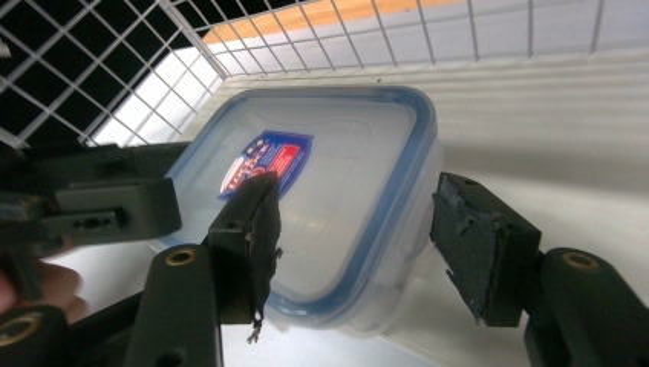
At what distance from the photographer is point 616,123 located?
0.432 ft

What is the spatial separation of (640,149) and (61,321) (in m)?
0.18

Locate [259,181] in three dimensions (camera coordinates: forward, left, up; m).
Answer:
(0.089, 0.017, 0.001)

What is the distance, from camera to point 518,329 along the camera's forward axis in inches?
4.33

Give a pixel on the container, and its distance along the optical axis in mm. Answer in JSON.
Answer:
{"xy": [337, 175], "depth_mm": 115}

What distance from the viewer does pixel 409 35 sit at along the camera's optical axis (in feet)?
0.76

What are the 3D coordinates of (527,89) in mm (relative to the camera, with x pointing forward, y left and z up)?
(161, -99, 46)

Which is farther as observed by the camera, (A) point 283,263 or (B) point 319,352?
(B) point 319,352

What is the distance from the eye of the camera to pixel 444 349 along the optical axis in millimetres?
120

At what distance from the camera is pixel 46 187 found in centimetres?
17.2

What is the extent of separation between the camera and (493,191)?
14.0 cm

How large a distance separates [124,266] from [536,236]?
0.915 ft

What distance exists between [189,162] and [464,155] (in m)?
0.14

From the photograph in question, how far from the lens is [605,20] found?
0.17m

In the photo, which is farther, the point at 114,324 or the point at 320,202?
the point at 320,202

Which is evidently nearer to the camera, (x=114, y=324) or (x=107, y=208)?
(x=114, y=324)

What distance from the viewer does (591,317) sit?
0.162 feet
